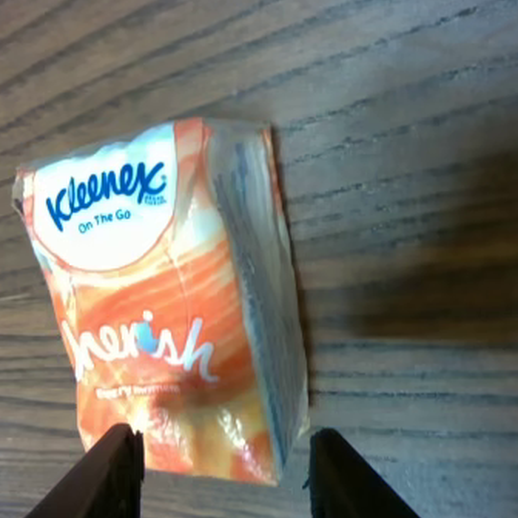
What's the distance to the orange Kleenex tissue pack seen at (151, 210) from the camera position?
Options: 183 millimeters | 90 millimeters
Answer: 90 millimeters
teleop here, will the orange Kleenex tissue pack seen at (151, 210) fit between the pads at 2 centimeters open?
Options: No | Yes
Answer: No
